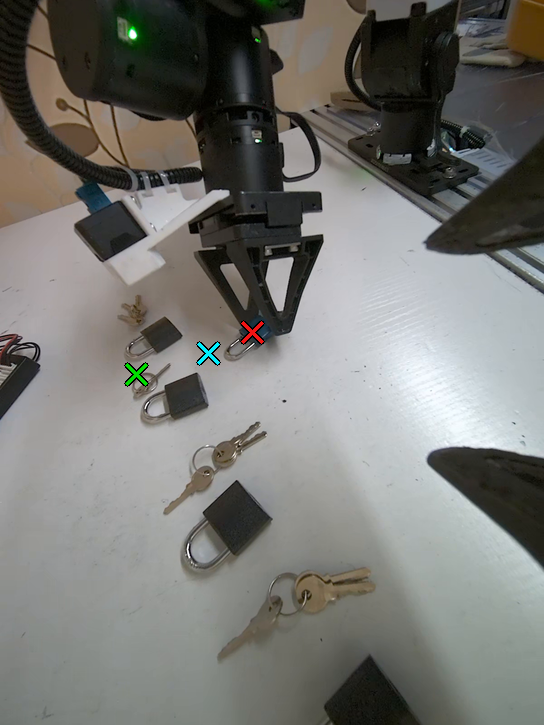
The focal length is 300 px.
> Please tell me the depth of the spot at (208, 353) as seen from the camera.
28.5 cm
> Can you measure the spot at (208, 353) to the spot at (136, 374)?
6.7 cm
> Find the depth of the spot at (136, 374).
28.7 cm
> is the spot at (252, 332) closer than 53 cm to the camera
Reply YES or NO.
YES
